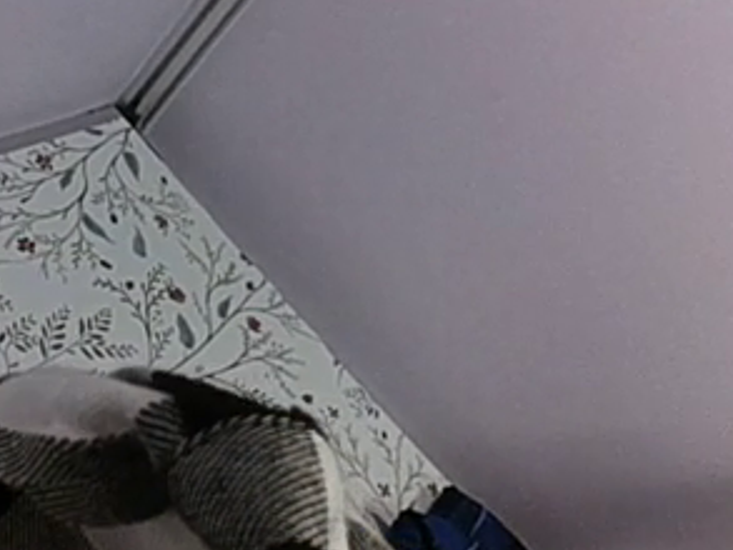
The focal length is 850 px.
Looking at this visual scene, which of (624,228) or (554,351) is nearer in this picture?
(624,228)

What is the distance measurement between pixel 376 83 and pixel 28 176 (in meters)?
0.29

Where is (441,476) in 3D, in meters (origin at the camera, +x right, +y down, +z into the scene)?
(0.067, 0.177, 0.739)

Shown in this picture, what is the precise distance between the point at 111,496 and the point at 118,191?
1.921 feet

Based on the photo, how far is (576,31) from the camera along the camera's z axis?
0.63 m

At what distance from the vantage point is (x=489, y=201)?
2.300 ft

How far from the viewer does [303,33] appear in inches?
27.93

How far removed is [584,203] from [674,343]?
0.14 metres

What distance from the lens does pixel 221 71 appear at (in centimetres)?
74.9

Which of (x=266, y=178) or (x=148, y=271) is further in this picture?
(x=266, y=178)

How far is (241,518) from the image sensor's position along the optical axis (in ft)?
0.29

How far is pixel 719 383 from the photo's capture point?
68.1 centimetres

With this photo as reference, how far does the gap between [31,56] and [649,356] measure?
54.4 cm

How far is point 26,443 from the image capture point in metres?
0.12

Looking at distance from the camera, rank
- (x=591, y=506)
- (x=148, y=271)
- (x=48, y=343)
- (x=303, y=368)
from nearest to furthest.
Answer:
(x=48, y=343) → (x=148, y=271) → (x=303, y=368) → (x=591, y=506)

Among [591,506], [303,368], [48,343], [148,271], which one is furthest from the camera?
[591,506]

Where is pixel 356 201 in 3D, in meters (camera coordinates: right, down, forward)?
(-0.009, -0.064, 0.744)

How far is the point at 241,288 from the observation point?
0.70 metres

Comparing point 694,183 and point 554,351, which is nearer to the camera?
point 694,183

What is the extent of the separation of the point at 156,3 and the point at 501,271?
1.192 ft

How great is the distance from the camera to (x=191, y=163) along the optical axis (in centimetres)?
79.2

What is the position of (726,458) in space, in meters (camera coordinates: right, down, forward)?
(0.317, 0.167, 0.700)

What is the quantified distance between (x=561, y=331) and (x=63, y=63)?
1.511 feet
